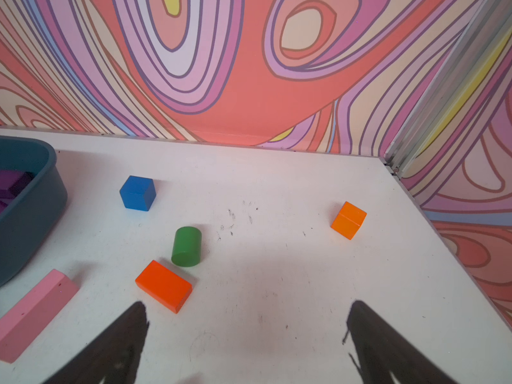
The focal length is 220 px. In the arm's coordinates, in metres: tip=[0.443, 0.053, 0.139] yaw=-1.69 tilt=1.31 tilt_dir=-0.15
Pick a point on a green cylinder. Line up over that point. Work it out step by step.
Green cylinder: at (188, 237)
Going straight down, the gripper lands at: (227, 378)
Gap right in the image ≈ -0.053 m
Gap up in the image ≈ 0.104 m
Image right, in the arm's axes = (cos(yaw), sin(yaw)) = (cos(-1.69), sin(-1.69)) = (-0.119, -0.993)
Image up, in the arm's axes = (-sin(yaw), cos(yaw)) = (0.993, -0.119)
Move = gap right × image right + gap up × image up = -0.053 × (-0.119, -0.993) + 0.104 × (0.993, -0.119) = (0.110, 0.040) m
New position = tip + move = (0.443, 0.053) + (0.110, 0.040) = (0.553, 0.093) m
Length of the move = √(0.110² + 0.040²) = 0.117 m
Already lined up (within 0.02 m)? 0.117 ≥ 0.02, so no
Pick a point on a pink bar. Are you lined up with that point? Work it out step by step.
Pink bar: at (25, 320)
Going straight down, the gripper lands at: (227, 378)
Gap right in the image ≈ -0.164 m
Gap up in the image ≈ 0.025 m
Image right, in the arm's axes = (cos(yaw), sin(yaw)) = (cos(-1.69), sin(-1.69)) = (-0.119, -0.993)
Image up, in the arm's axes = (-sin(yaw), cos(yaw)) = (0.993, -0.119)
Move = gap right × image right + gap up × image up = -0.164 × (-0.119, -0.993) + 0.025 × (0.993, -0.119) = (0.044, 0.160) m
New position = tip + move = (0.443, 0.053) + (0.044, 0.160) = (0.487, 0.213) m
Length of the move = √(0.044² + 0.160²) = 0.166 m
Lined up (within 0.02 m)? 0.166 ≥ 0.02, so no
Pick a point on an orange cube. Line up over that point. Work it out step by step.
Orange cube: at (350, 218)
Going straight down, the gripper lands at: (227, 378)
Gap right in the image ≈ 0.146 m
Gap up in the image ≈ 0.151 m
Image right, in the arm's axes = (cos(yaw), sin(yaw)) = (cos(-1.69), sin(-1.69)) = (-0.119, -0.993)
Image up, in the arm's axes = (-sin(yaw), cos(yaw)) = (0.993, -0.119)
Move = gap right × image right + gap up × image up = 0.146 × (-0.119, -0.993) + 0.151 × (0.993, -0.119) = (0.133, -0.163) m
New position = tip + move = (0.443, 0.053) + (0.133, -0.163) = (0.576, -0.110) m
Length of the move = √(0.133² + (-0.163)²) = 0.210 m
Already lined up (within 0.02 m)? 0.210 ≥ 0.02, so no
